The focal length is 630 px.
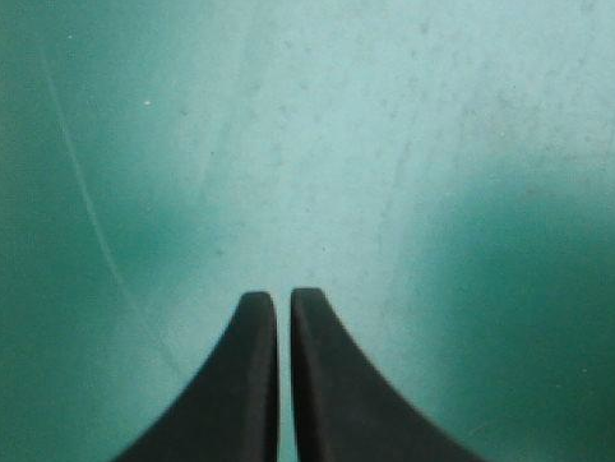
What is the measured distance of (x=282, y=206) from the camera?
0.223 metres

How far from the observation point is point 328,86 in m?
0.223

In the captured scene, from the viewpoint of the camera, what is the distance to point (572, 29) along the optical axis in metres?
0.253

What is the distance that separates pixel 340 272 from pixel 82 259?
90 mm

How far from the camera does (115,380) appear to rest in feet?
0.698

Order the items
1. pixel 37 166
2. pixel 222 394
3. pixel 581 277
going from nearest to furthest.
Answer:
pixel 222 394 → pixel 37 166 → pixel 581 277

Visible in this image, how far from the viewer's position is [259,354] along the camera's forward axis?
0.094 m

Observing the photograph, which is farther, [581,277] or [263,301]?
[581,277]

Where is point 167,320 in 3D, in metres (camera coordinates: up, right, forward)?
(-0.030, -0.047, 0.216)

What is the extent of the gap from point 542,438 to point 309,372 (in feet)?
0.708

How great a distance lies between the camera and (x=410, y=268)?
24.3cm

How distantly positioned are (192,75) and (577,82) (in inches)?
6.13

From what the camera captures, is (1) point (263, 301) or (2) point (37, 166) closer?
(1) point (263, 301)

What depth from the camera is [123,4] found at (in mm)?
197

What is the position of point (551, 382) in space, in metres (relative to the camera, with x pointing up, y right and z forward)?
(-0.061, 0.099, 0.271)

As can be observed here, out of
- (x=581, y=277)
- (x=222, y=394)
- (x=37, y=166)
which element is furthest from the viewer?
(x=581, y=277)

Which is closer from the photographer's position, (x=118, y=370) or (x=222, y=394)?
(x=222, y=394)

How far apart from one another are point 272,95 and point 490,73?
8.8 cm

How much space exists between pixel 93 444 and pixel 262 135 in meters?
0.117

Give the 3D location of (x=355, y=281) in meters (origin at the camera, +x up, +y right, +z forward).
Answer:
(-0.018, 0.017, 0.236)

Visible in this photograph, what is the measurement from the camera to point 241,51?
0.212 metres

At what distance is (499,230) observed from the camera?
0.832 feet
